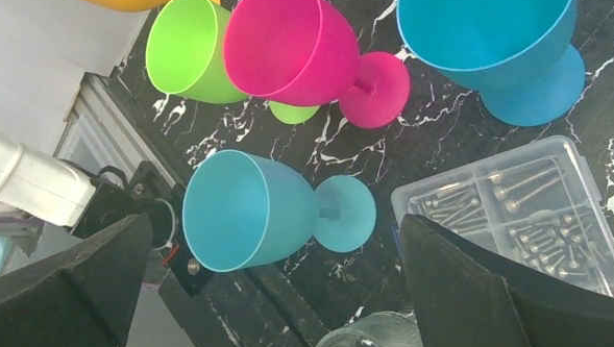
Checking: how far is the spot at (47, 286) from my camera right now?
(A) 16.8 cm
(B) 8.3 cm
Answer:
(B)
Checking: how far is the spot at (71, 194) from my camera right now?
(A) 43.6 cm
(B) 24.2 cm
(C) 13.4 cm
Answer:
(A)
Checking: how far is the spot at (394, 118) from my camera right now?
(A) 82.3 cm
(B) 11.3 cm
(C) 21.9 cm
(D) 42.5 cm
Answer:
(D)
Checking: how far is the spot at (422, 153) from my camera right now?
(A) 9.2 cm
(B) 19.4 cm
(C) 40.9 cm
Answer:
(C)
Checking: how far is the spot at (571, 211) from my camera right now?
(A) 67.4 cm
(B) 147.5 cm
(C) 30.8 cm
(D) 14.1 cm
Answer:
(C)
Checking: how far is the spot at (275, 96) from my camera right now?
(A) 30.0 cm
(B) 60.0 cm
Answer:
(A)
